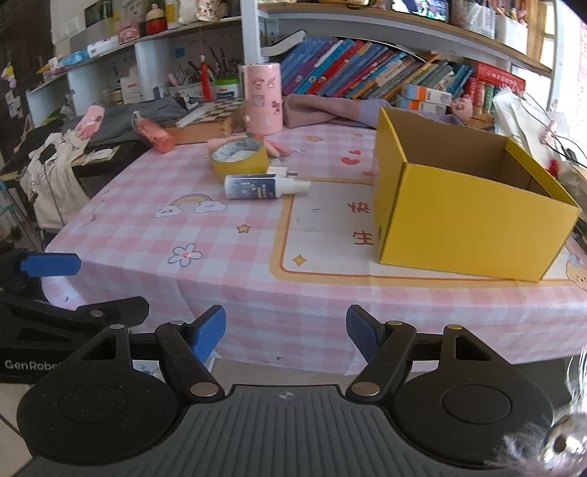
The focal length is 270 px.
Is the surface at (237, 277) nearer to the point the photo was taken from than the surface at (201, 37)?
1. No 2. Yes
2. Yes
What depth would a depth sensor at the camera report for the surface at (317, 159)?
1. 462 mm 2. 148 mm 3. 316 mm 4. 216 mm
1. 462 mm
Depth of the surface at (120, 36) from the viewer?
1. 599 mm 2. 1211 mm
1. 599 mm
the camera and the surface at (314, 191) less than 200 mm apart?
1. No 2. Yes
1. No
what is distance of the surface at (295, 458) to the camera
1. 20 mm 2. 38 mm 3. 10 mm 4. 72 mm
2. 38 mm
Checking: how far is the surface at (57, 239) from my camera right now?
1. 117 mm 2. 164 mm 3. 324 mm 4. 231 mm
3. 324 mm
